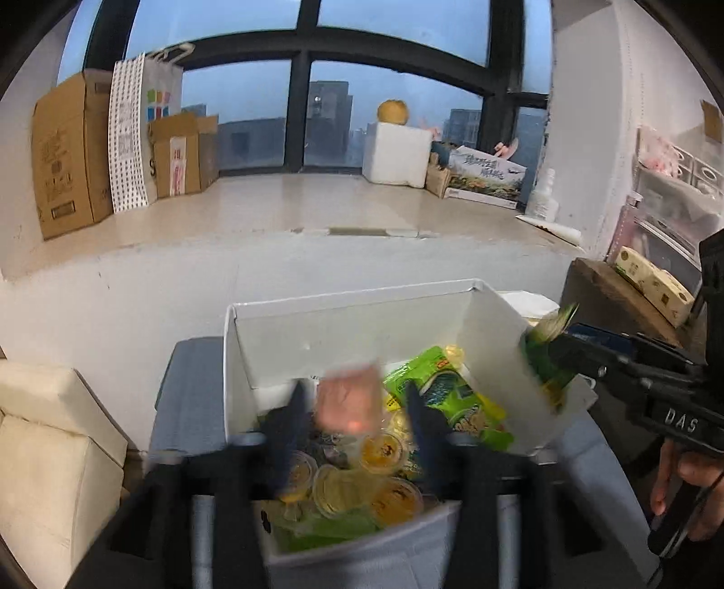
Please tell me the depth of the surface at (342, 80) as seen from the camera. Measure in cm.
65.6 centimetres.
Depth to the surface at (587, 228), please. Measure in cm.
The depth is 53.3 centimetres.
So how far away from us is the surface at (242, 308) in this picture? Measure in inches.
About 9.3 inches from the camera.
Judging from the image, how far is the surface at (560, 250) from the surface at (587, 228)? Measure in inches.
They're about 6.4 inches apart.
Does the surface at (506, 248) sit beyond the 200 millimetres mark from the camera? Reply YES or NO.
YES
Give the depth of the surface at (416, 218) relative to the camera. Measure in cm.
The surface at (416, 218) sits about 48.0 centimetres away.
